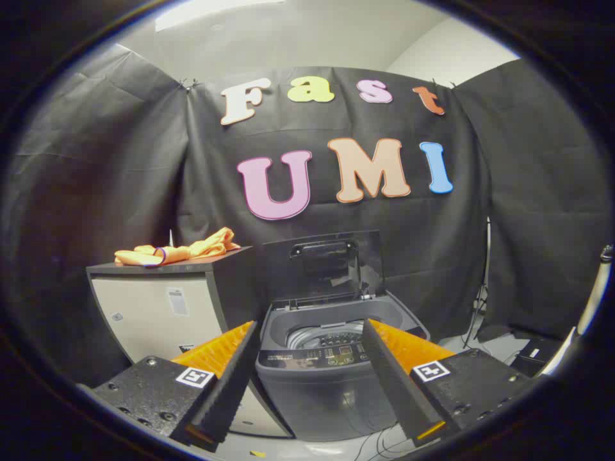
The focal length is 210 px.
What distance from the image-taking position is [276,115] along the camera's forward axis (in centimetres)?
82.4

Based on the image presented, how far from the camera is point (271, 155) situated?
834 millimetres

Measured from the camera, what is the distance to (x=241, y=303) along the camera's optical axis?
39.1cm

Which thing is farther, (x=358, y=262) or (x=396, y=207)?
(x=396, y=207)

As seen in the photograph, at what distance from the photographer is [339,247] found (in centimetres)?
63.7

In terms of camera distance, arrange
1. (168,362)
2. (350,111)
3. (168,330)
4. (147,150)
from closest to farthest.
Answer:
(168,362)
(168,330)
(147,150)
(350,111)

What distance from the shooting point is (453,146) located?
89.2cm

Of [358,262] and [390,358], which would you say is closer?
[390,358]

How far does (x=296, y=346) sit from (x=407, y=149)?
3.424 ft

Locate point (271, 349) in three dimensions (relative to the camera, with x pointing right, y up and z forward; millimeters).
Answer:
(-80, -291, 378)

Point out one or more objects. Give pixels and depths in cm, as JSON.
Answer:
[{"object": "washing machine", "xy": [325, 371], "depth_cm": 29.6}, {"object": "cabinet", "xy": [167, 307], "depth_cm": 29.2}]

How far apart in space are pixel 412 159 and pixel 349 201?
423 mm

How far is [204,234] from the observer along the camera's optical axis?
81.8 centimetres

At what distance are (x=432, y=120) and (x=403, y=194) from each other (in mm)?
613

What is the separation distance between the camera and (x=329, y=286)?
0.636 metres

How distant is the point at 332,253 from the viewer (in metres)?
0.636

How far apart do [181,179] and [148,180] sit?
168 millimetres

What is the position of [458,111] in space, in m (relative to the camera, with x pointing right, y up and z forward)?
(0.961, 0.910, 0.865)
